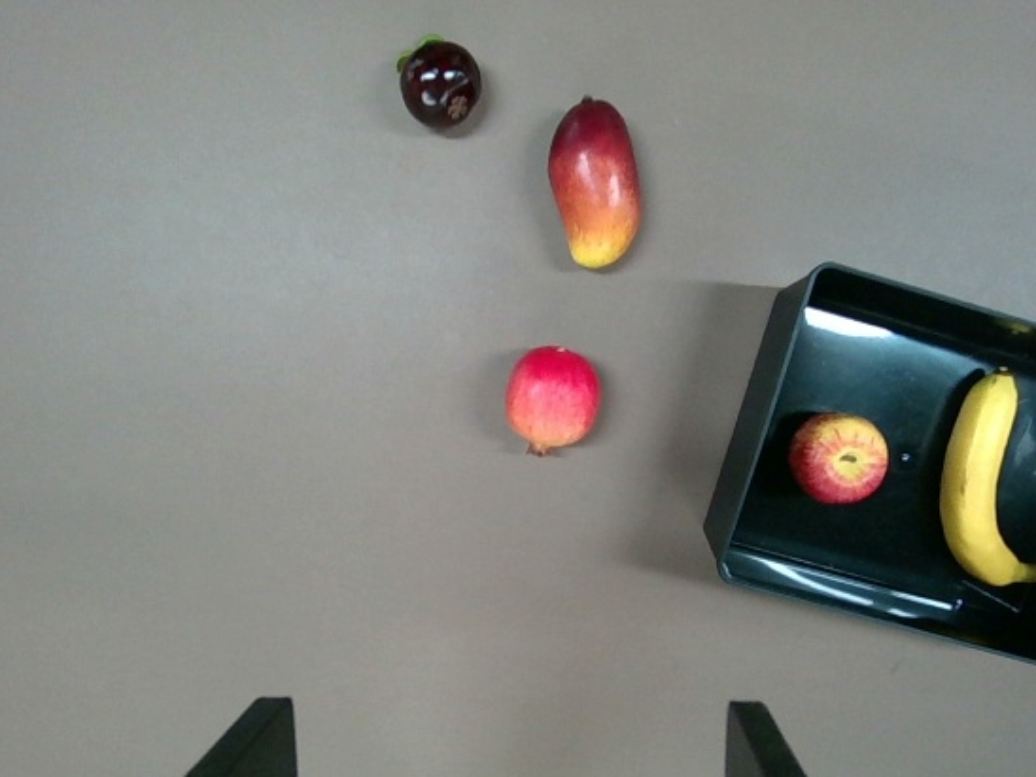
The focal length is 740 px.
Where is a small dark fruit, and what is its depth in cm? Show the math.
Location: (441, 86)
Opposite edges: (410, 113), (469, 55)
Span in the image = √((469 - 410)² + (113 - 55)²) = 83 px
Real span ≈ 6.1 cm
Depth = focal length × real span / span in the image = 740 × 6.1 / 83 = 54.4 cm
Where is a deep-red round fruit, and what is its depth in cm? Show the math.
Location: (554, 399)
Opposite edges: (552, 346), (552, 448)
Span in the image = 448 - 346 = 102 px
Real span ≈ 7.9 cm
Depth = focal length × real span / span in the image = 740 × 7.9 / 102 = 57.3 cm
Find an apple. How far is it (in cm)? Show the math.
Location: (840, 460)
Opposite edges: (789, 458), (887, 458)
Span in the image = 887 - 789 = 98 px
Real span ≈ 7.5 cm
Depth = focal length × real span / span in the image = 740 × 7.5 / 98 = 56.6 cm
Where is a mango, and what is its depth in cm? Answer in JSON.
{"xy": [594, 182], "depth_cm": 54.3}
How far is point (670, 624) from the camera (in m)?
0.663
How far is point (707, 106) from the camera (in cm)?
58.8
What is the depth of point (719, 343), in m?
0.622
